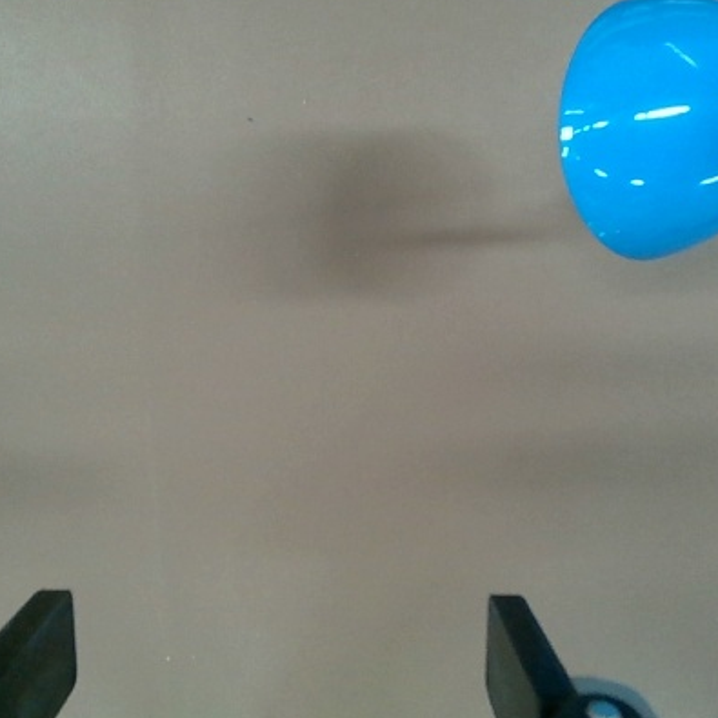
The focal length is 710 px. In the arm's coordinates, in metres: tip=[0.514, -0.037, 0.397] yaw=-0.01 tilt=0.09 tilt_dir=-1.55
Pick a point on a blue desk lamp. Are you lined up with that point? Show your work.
Blue desk lamp: pixel (695, 106)
Going straight down, the gripper lands at: (312, 325)
Error right in the image ≈ 0.155 m
Error up in the image ≈ 0.128 m
Image right, in the arm's axes = (cos(yaw), sin(yaw)) = (cos(-0.01), sin(-0.01)) = (1.000, -0.010)
Image up, in the arm's axes = (-sin(yaw), cos(yaw)) = (0.010, 1.000)
Move = error right · image right + error up · image up = 0.155 · (1.000, -0.010) + 0.128 · (0.010, 1.000) = (0.156, 0.126) m
Target = tip + move = (0.514, -0.037) + (0.156, 0.126) = (0.670, 0.089) m
Distance to move = √(0.156² + 0.126²) = 0.201 m
Lined up (within 0.02 m)? 0.201 ≥ 0.02, so no
